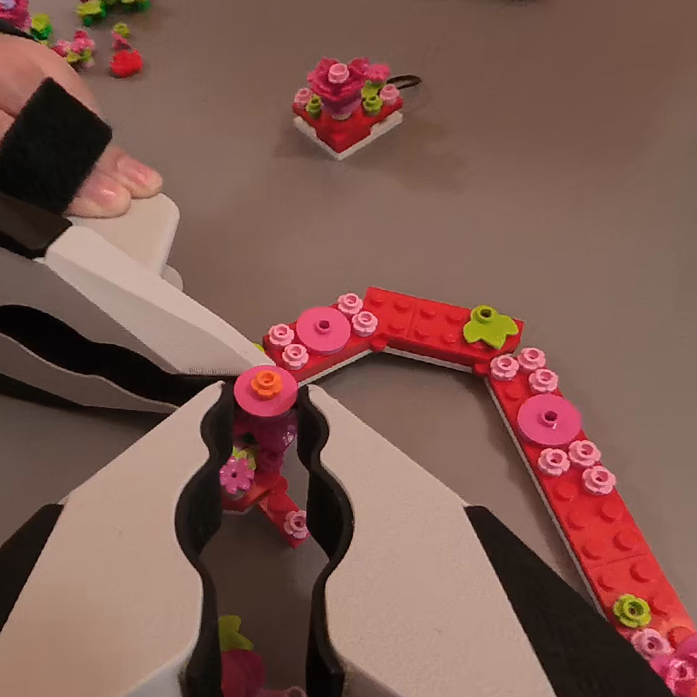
<question>Need the closer of the grey table at (x=635, y=156) and pixel (x=90, y=440) to the camera. Reply in plain English.</question>
<answer>The nearer to the camera, of the grey table at (x=635, y=156) and pixel (x=90, y=440), is pixel (x=90, y=440).</answer>
<question>What distance is pixel (x=477, y=135) from the camera at? Reply in plain English.</question>
<answer>Measured from the camera, pixel (x=477, y=135) is 26.0 cm away.</answer>
<question>Where along the depth axis is the small red flower sub-build at (x=345, y=110), counting from the camera? Reply in plain English.</question>
<answer>The small red flower sub-build at (x=345, y=110) is at a depth of 24.8 cm.</answer>
<question>In three-dimensional space, how far apart are the small red flower sub-build at (x=345, y=110) and the grey table at (x=635, y=156)? Reply in plain English.</question>
<answer>A straight line from the small red flower sub-build at (x=345, y=110) to the grey table at (x=635, y=156) would be 10.5 cm long.</answer>
<question>Pixel (x=294, y=288) closer than pixel (x=88, y=163)? Answer yes or no.</question>
<answer>no</answer>
<question>Which is farther away in this picture, pixel (x=651, y=541) or pixel (x=600, y=96)? Reply in plain English.</question>
<answer>Between pixel (x=651, y=541) and pixel (x=600, y=96), the object deeper in the scene is pixel (x=600, y=96).</answer>
